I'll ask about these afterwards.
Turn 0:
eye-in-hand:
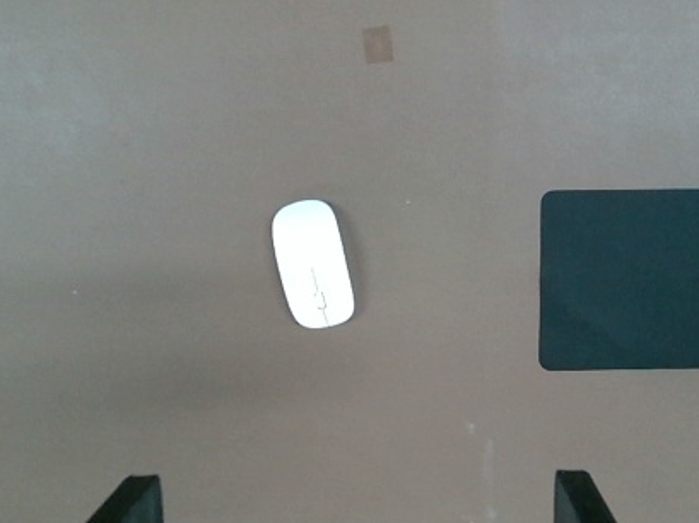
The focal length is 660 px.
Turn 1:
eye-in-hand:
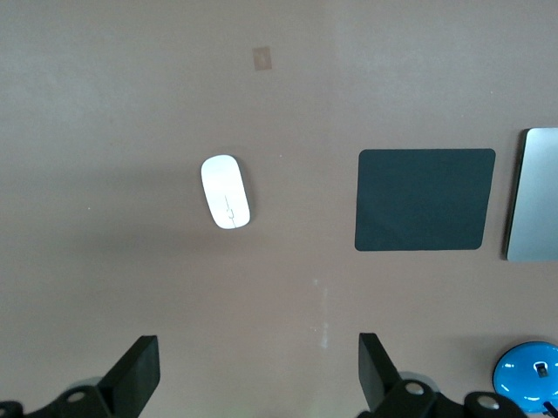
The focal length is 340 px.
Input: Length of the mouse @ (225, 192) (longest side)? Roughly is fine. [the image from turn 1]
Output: Approx. 112 millimeters
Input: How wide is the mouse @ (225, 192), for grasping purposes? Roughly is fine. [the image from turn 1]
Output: Approx. 57 millimeters
